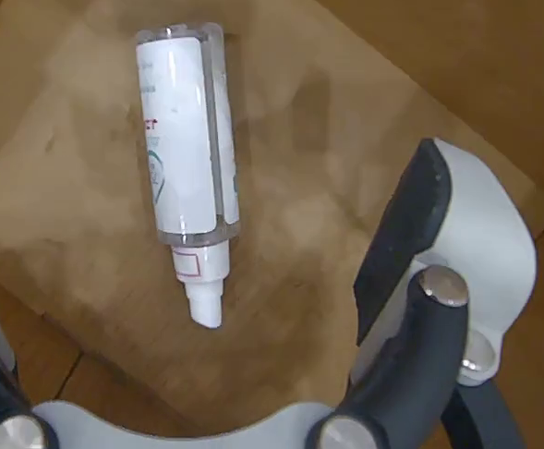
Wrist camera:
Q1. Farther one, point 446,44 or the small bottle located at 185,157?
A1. the small bottle located at 185,157

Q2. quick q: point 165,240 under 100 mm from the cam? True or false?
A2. false

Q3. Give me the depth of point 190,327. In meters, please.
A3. 0.249 m

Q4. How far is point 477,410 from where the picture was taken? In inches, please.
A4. 3.6 in

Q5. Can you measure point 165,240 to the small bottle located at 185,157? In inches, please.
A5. 1.6 in

